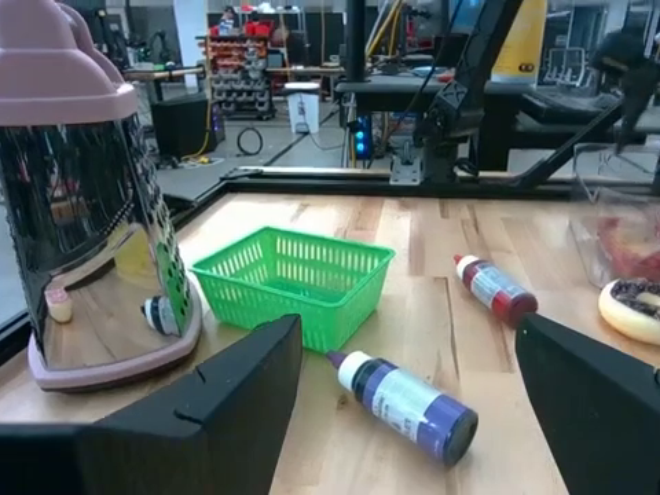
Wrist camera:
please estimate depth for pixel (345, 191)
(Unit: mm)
748mm

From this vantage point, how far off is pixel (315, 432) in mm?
288mm

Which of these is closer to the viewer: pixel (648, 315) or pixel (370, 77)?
pixel (648, 315)

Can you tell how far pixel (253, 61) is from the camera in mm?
4692mm

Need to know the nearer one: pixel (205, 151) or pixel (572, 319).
pixel (572, 319)

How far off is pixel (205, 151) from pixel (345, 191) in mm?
3754mm

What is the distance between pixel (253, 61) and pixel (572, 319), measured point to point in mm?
4845mm

